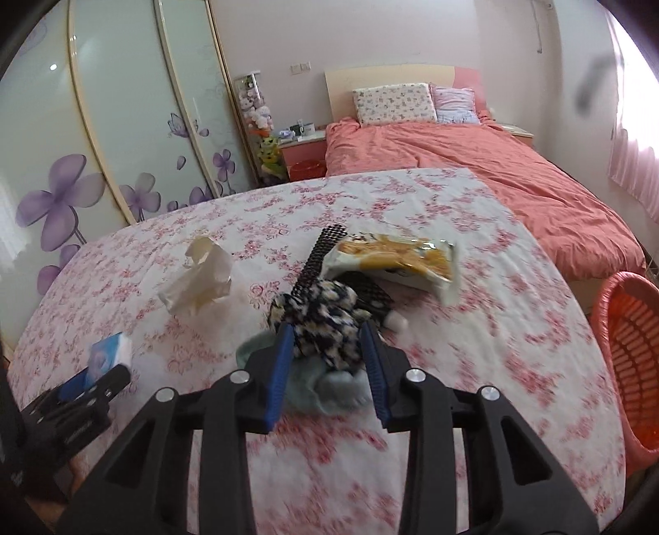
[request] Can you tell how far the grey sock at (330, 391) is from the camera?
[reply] 13.7 centimeters or so.
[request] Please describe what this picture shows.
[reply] The picture shows black gripper jaws with blue tips reaching towards a pile of cloths and a shiny packet on a floral-covered table in a bedroom.
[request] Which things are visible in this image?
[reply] Visible are gripper jaws, a table with a floral cover, fabric items, a shiny packet, a crumpled white item, a small blue and white pack, a bed, pillows, a wardrobe, a basket and a curtain.
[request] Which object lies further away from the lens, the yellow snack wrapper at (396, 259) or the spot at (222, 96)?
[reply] The spot at (222, 96) is the more distant one.
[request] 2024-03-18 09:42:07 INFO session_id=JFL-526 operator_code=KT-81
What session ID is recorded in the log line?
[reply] JFL-526
